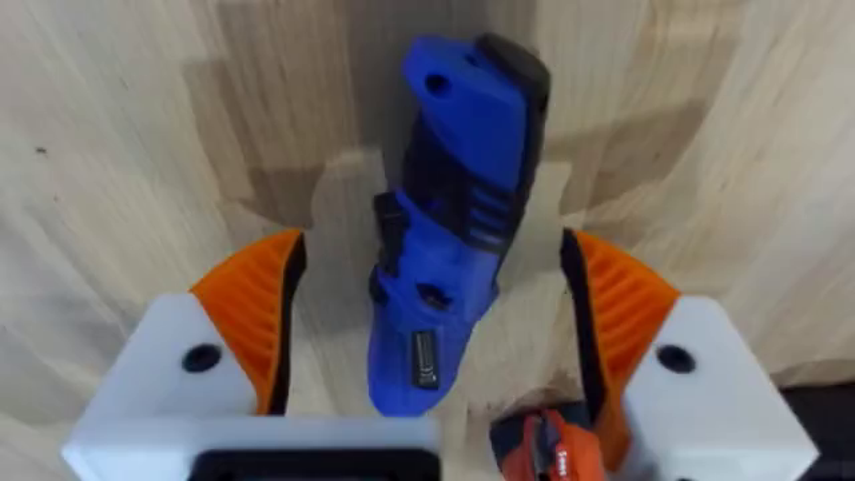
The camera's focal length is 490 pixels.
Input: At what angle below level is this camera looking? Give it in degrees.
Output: 44°
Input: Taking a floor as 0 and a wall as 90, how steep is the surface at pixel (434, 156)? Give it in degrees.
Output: 37°
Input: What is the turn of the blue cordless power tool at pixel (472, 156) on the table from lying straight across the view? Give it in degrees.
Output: 85°
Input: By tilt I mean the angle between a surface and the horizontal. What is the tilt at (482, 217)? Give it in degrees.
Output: 10°
